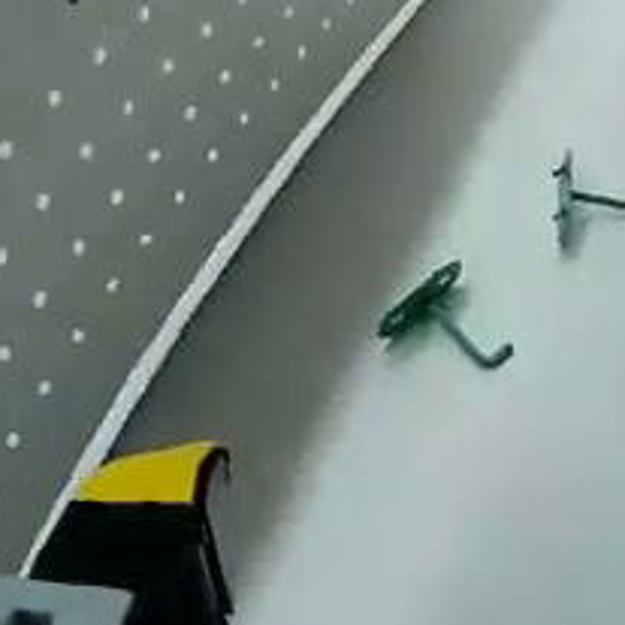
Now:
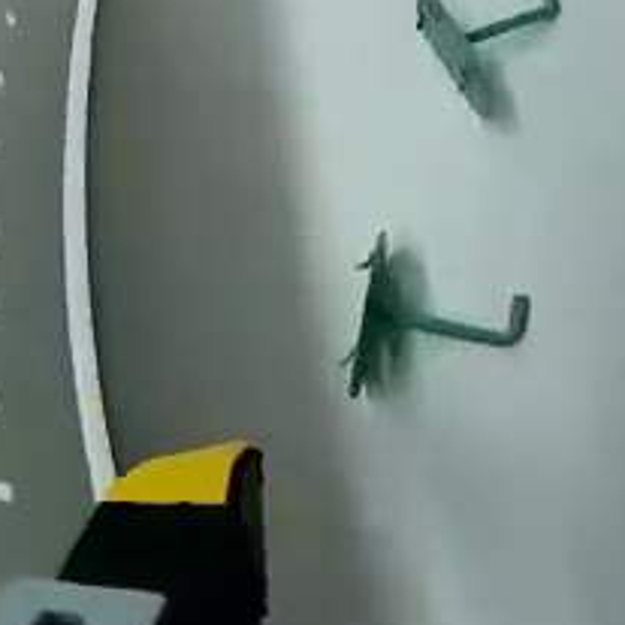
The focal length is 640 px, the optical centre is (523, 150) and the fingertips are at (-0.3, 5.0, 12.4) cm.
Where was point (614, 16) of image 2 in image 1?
out of view
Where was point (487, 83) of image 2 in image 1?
[571, 227]
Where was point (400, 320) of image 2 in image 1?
[435, 312]
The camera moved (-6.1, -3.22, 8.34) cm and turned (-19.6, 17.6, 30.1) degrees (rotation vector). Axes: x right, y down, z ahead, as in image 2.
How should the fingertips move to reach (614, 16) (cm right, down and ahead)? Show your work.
Same point in image 1: out of view, so can't triangulate
Estimated depth ≈ 20.2 cm
Right of the camera = (x - centre x) · depth / focal length = (614 - 523) · 20.2 / 640 = 2.9 cm
Down from the camera = (y - centre y) · depth / focal length = (16 - 150) · 20.2 / 640 = -4.2 cm
From the fingertips = (right, down, depth) - fingertips = (2.9, -4.2, 20.2) - (-0.3, 5.0, 12.4) = (3.2, -9.2, 7.8) cm
Between the fingers? no
